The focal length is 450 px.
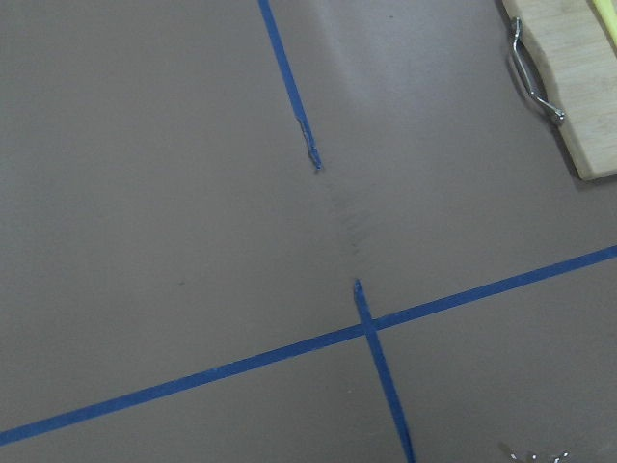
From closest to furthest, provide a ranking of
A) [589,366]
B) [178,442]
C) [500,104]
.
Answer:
1. [178,442]
2. [589,366]
3. [500,104]

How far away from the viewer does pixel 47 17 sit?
0.436m

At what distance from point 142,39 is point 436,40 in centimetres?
28.9

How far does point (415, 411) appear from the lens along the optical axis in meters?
0.371

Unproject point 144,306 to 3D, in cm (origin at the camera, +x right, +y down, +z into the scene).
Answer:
(-14.0, 6.1, 38.1)

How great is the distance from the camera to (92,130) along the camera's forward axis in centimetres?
41.3

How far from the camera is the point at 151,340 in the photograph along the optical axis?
0.375 m

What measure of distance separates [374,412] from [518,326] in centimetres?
14.5

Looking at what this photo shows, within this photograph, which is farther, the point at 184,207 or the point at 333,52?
the point at 333,52

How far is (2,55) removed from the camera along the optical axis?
1.396 feet

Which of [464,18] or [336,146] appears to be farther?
[464,18]

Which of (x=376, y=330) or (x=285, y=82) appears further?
(x=285, y=82)

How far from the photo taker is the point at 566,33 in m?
0.427

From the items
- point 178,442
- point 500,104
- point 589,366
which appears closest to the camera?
point 178,442

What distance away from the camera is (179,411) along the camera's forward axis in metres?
0.364

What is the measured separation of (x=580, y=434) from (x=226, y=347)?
30.5cm

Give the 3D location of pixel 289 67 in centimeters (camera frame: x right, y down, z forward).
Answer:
(-1.9, -16.2, 43.5)

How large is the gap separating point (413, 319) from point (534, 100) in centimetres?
24.2

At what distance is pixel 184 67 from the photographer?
1.412 ft

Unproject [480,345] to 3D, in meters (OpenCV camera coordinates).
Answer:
(0.147, 0.096, 0.385)

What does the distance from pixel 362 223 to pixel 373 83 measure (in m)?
0.140

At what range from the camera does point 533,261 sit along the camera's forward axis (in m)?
0.402

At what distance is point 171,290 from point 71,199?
123 millimetres
